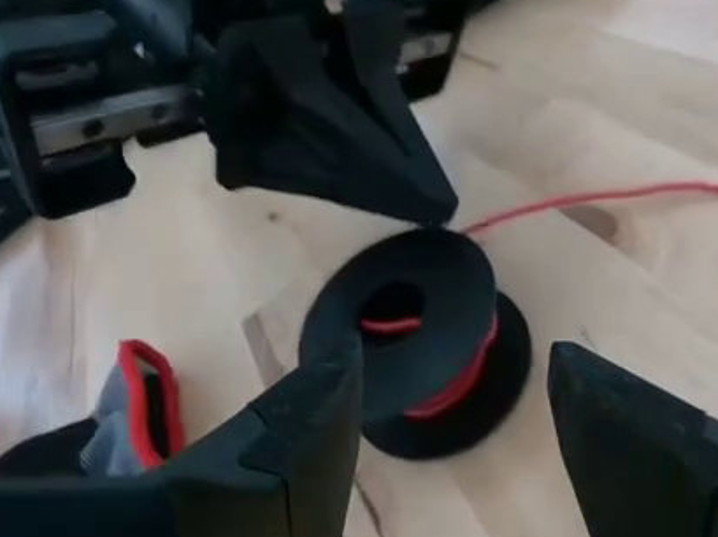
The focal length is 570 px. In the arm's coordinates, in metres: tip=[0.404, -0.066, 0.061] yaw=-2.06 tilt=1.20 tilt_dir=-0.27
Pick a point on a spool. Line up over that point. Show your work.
Spool: pixel (409, 293)
Where the gripper would land: (567, 483)
Gap right in the picture ≈ -0.029 m
Gap up in the picture ≈ 0.054 m
Picture right, in the arm's axes = (cos(yaw), sin(yaw)) = (cos(-2.06), sin(-2.06)) = (-0.470, -0.883)
Picture up, in the arm's axes = (-sin(yaw), cos(yaw)) = (0.883, -0.470)
Move = gap right × picture right + gap up × picture up = -0.029 × (-0.470, -0.883) + 0.054 × (0.883, -0.470) = (0.061, 0.000) m
Goal = tip + move = (0.404, -0.066) + (0.061, 0.000) = (0.465, -0.066) m
Distance to move = √(0.061² + 0.000²) = 0.061 m
Already lined up (within 0.02 m)? 0.061 ≥ 0.02, so no
